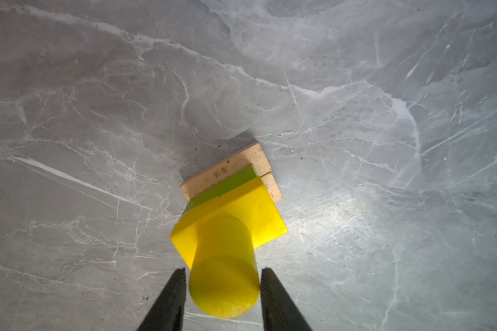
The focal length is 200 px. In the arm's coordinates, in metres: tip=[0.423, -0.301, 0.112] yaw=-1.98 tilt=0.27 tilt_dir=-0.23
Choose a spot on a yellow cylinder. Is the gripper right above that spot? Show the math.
Yellow cylinder: pixel (223, 279)
Where the gripper would land: (221, 282)
Offset right in the image: about 0.001 m
Offset up in the image: about 0.010 m
Image right, in the arm's axes = (cos(yaw), sin(yaw)) = (cos(-1.98), sin(-1.98)) = (-0.398, -0.917)
Image up, in the arm's axes = (-sin(yaw), cos(yaw)) = (0.917, -0.398)
Move = offset right * image right + offset up * image up = 0.001 * (-0.398, -0.917) + 0.010 * (0.917, -0.398) = (0.009, -0.005) m
Target = tip + move = (0.423, -0.301) + (0.009, -0.005) = (0.432, -0.306) m
Distance to move = sqrt(0.009^2 + (-0.005)^2) = 0.010 m
Lined up (within 0.02 m)? 0.010 < 0.02, so yes
